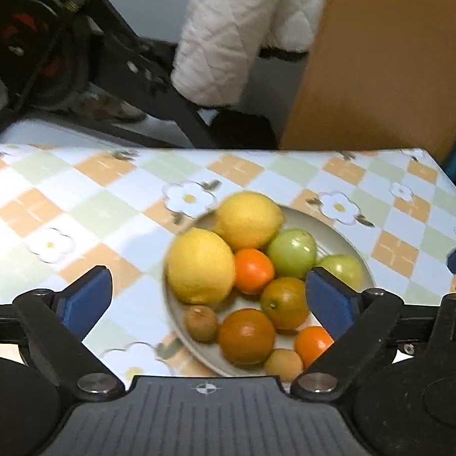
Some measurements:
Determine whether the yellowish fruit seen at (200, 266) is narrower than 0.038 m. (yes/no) no
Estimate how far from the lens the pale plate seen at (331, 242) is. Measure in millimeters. 365 mm
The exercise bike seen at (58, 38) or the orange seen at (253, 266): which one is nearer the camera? the orange
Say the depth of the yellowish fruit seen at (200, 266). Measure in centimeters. 28.0 cm
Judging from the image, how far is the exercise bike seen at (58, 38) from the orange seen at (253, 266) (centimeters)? 102.5 cm
